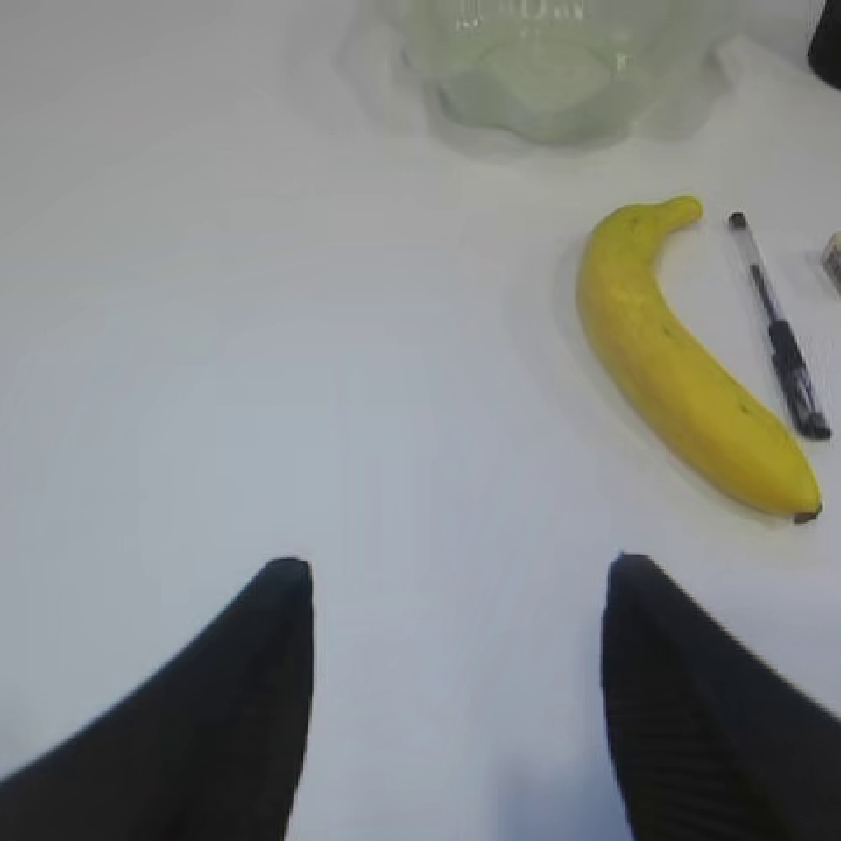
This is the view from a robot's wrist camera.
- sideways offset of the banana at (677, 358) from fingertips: right 10.1 cm
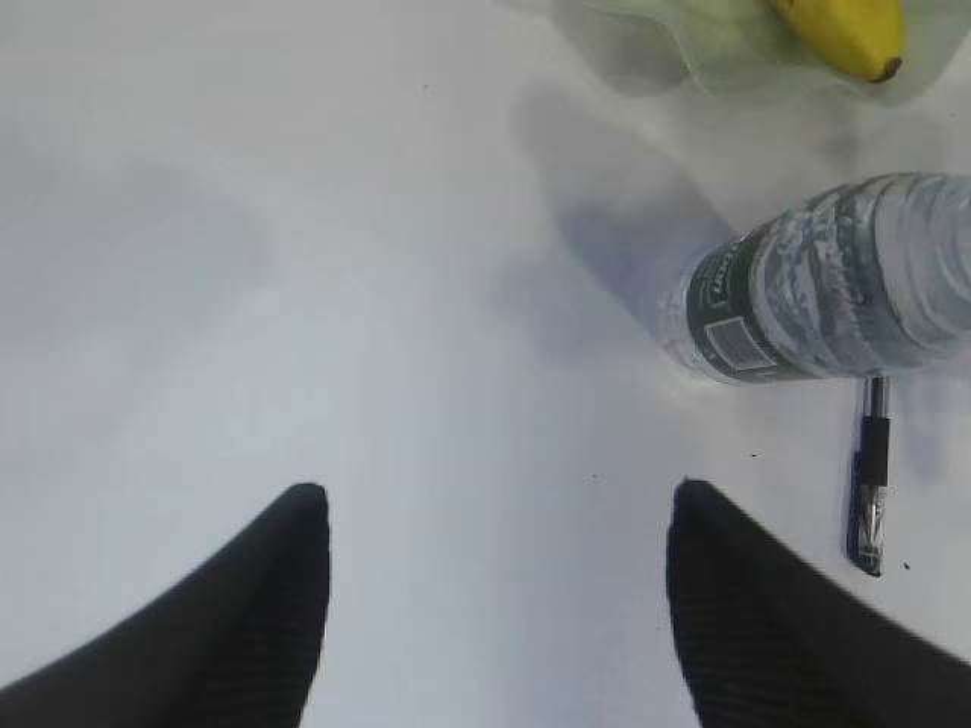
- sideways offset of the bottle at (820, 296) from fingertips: right 9.5 cm
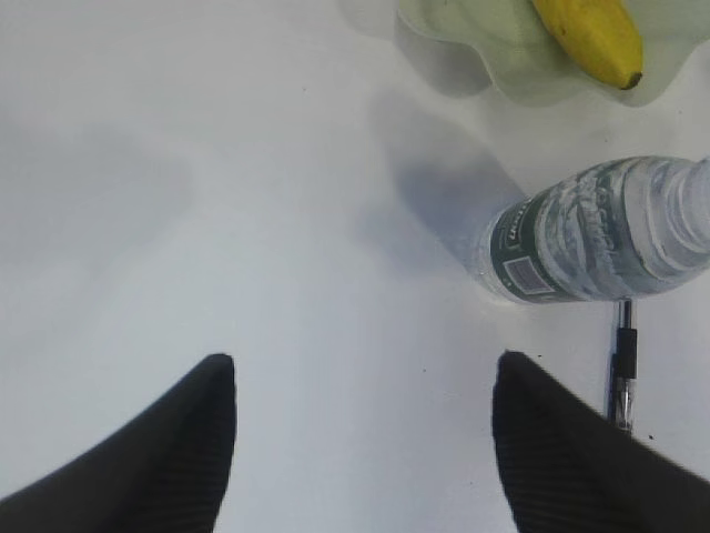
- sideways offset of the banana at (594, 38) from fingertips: right 13.1 cm
